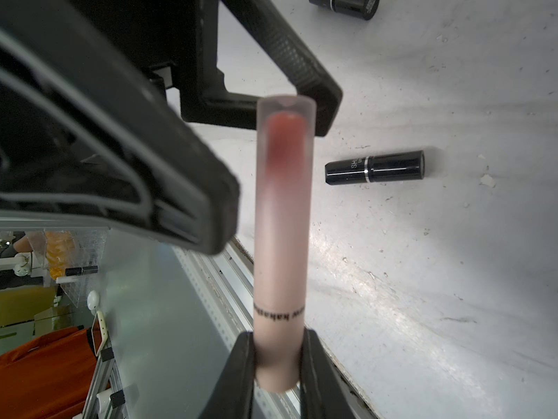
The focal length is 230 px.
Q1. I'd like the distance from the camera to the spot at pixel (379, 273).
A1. 0.197 m.

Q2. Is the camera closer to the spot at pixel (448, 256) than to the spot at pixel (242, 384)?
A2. No.

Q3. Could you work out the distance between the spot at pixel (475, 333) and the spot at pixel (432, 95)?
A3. 0.159 m.

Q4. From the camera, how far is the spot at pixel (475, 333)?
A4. 0.156 m.

